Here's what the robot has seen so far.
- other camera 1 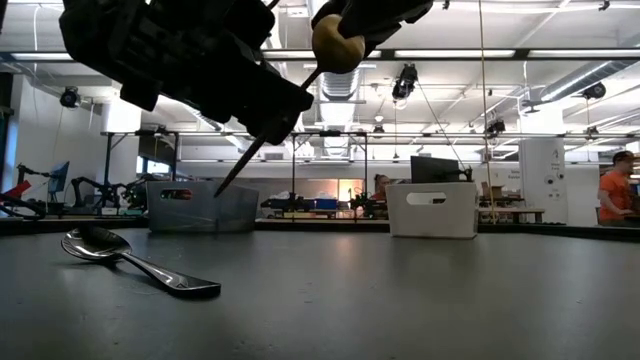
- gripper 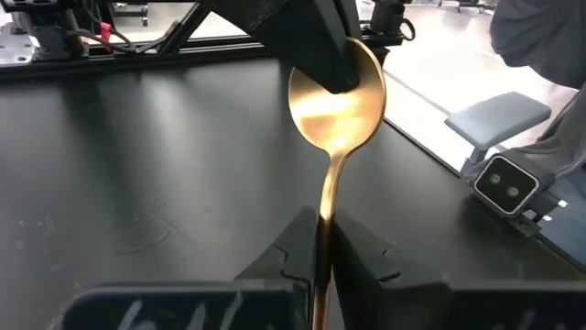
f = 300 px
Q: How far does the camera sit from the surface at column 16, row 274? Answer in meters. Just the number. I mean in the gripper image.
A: 0.195
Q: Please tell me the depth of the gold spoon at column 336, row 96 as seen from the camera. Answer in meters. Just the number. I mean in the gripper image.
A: 0.109
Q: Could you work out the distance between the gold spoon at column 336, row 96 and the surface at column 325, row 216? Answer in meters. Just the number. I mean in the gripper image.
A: 0.045
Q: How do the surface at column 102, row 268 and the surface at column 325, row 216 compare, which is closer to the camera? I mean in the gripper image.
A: surface at column 325, row 216
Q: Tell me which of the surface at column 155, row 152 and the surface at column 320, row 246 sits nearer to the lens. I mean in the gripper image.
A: surface at column 320, row 246
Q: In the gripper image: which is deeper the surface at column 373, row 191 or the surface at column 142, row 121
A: surface at column 142, row 121
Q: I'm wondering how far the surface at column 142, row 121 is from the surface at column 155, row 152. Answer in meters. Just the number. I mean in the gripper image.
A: 0.064
